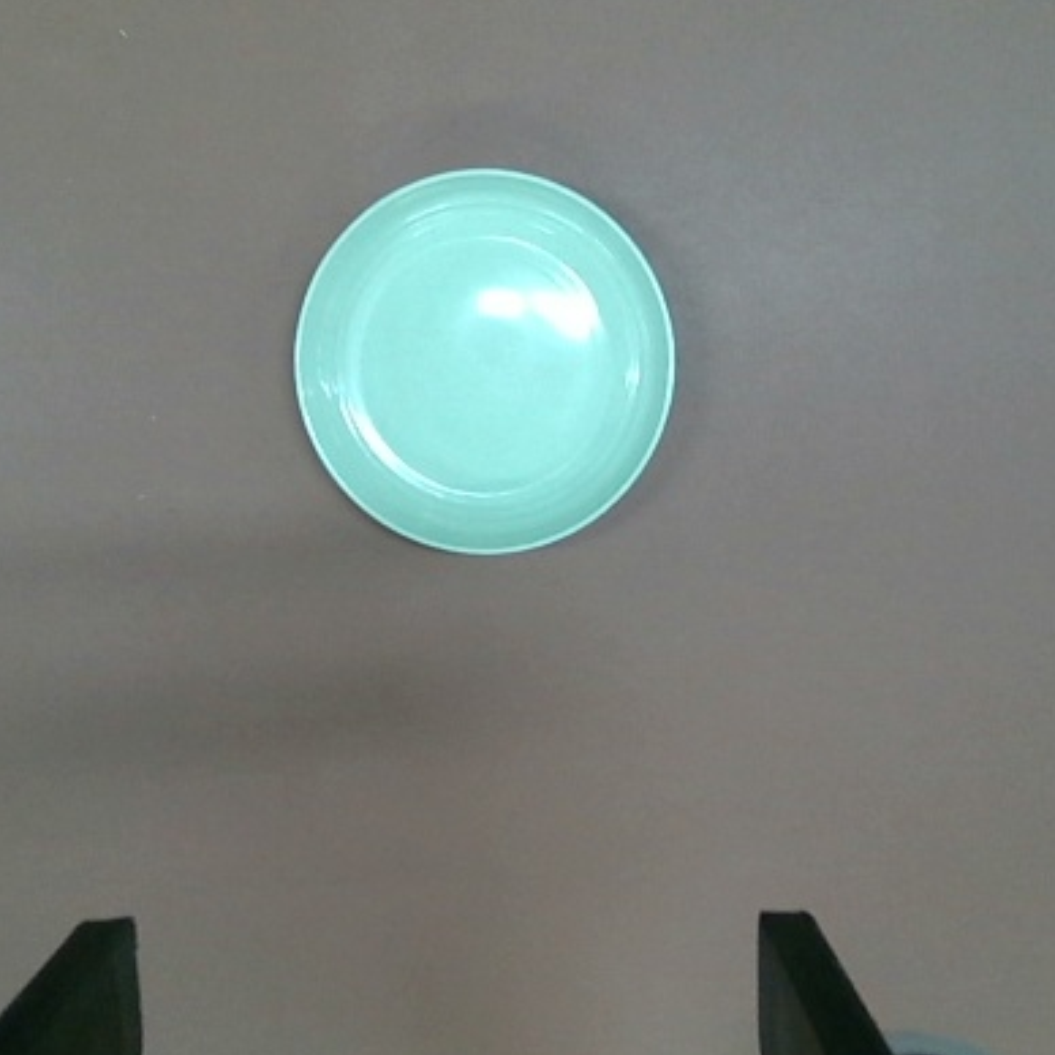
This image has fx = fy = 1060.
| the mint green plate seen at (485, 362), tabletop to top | 1.8 cm |
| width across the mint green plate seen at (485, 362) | 19.6 cm |
